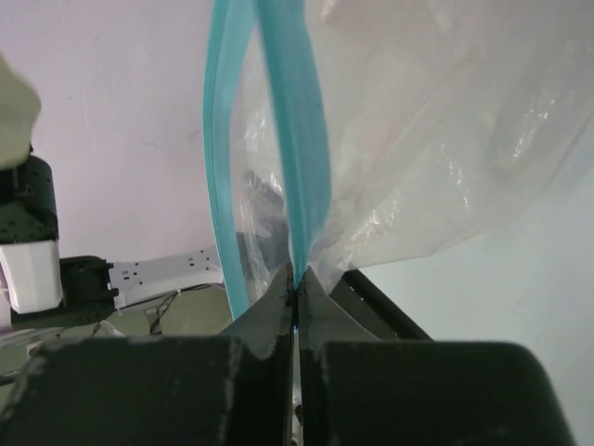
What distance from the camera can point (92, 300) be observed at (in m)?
0.52

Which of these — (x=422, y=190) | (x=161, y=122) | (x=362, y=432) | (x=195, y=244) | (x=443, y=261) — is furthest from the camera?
(x=195, y=244)

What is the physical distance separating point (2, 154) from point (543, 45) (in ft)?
1.43

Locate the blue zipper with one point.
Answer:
(299, 139)

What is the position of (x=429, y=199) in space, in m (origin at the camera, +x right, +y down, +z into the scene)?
(0.117, -0.021, 0.324)

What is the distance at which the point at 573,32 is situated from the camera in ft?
0.78

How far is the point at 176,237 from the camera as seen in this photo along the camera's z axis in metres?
0.97

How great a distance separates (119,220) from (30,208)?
58.1 centimetres

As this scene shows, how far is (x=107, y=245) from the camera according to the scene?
2.918 feet

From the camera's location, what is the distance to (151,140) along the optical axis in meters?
0.84

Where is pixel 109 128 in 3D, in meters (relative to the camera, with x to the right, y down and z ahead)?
(-0.416, -0.204, 0.784)

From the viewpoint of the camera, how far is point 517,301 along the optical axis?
317 millimetres

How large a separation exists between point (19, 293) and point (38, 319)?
0.189ft

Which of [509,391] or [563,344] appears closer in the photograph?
[509,391]

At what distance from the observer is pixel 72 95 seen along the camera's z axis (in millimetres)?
728

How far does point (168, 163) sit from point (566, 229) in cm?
81.5

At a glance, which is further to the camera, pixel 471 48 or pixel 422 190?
pixel 422 190

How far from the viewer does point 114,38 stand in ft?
2.36
